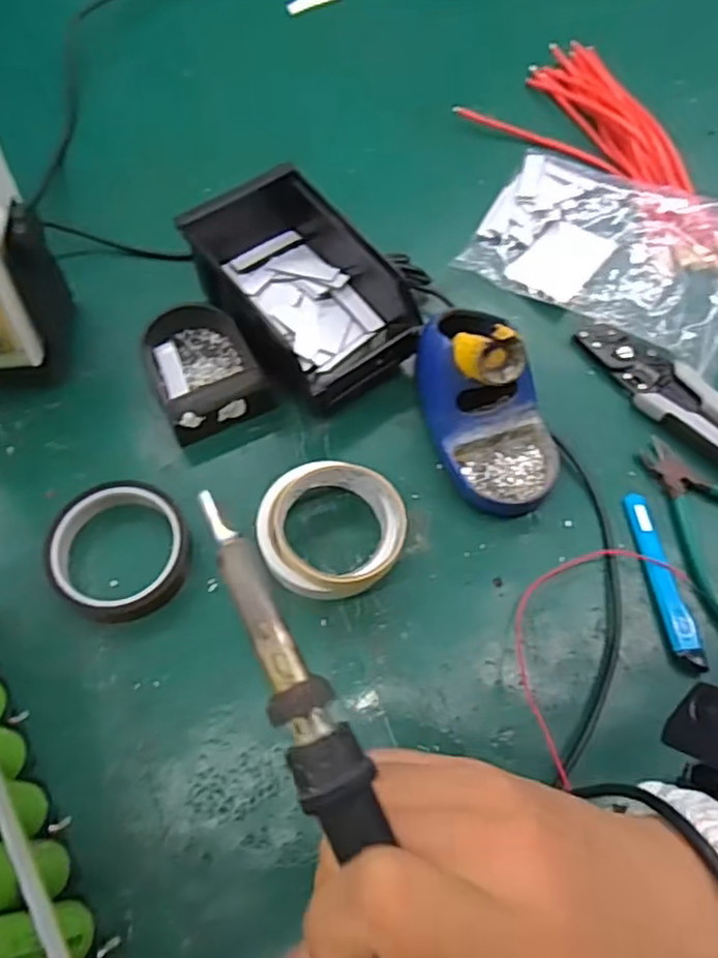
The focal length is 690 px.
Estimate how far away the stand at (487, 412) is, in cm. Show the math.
Edges: (449, 309), (516, 517)
Real span ≈ 15.3 cm
Span in the image = √((516 − 449)² + (517 − 309)²) = 219 px
Distance from the camera = focal length × real span / span in the image = 690 × 15.3 / 219 = 48.2 cm
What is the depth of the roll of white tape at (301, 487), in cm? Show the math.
Edges: (255, 530), (407, 530)
Real span ≈ 10.2 cm
Span in the image = 407 − 255 = 152 px
Distance from the camera = focal length × real span / span in the image = 690 × 10.2 / 152 = 46.3 cm
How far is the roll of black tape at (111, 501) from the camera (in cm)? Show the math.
Edges: (44, 551), (190, 551)
Real span ≈ 9.7 cm
Span in the image = 190 − 44 = 146 px
Distance from the camera = focal length × real span / span in the image = 690 × 9.7 / 146 = 45.8 cm
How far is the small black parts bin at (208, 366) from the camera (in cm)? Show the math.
Edges: (175, 307), (227, 427)
Real span ≈ 10.0 cm
Span in the image = √((227 − 175)² + (427 − 307)²) = 131 px
Distance from the camera = focal length × real span / span in the image = 690 × 10.0 / 131 = 52.7 cm
